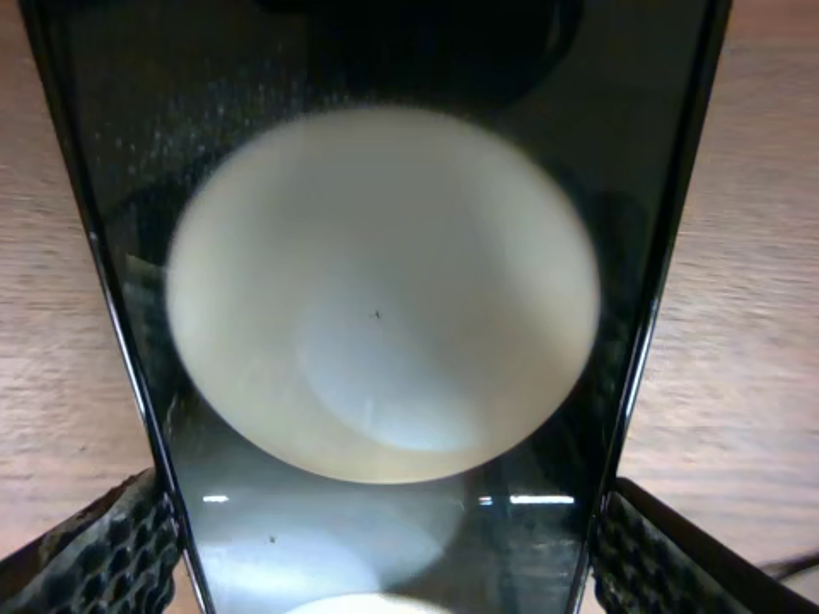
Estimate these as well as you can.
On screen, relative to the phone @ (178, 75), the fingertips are lower.
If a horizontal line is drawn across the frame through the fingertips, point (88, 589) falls below it.
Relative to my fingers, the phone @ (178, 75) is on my left.
